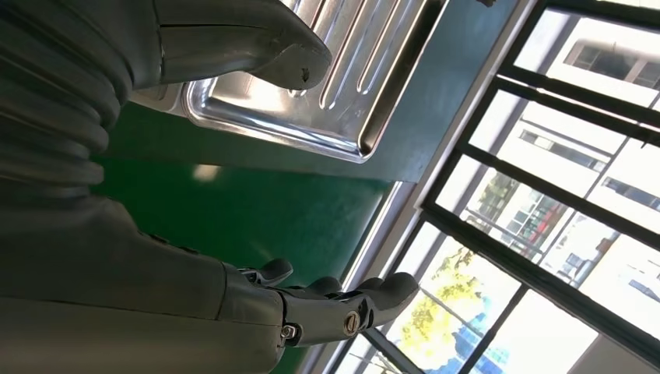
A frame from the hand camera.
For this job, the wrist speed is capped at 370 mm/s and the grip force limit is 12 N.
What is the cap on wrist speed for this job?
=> The wrist speed is capped at 370 mm/s.
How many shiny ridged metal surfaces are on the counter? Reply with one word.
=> One
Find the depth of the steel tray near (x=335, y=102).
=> 29.5 centimetres from the camera.
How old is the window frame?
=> The photo can't show that.
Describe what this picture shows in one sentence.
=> A dark robotic hand reaches over a green surface beside a shiny ridged metal basin or drainer, with large dark-framed windows looking out on buildings and a tree.
